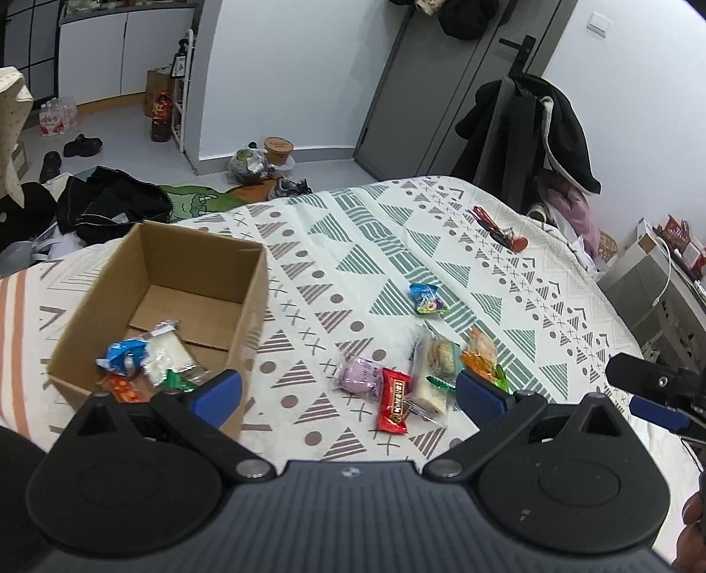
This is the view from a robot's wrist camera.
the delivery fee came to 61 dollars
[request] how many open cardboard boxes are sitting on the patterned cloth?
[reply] just one
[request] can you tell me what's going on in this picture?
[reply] a black gripper with two blue pads is in front of a patterned cloth with small colorful packets on it and an open cardboard box holding a few more, in a room with a grey door and some clothes around.
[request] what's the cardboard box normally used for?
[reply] storing or carrying things
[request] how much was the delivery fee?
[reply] 61 dollars
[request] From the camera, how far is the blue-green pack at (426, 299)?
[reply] 45.1cm.
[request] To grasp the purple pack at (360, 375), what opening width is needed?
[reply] 4.9cm.
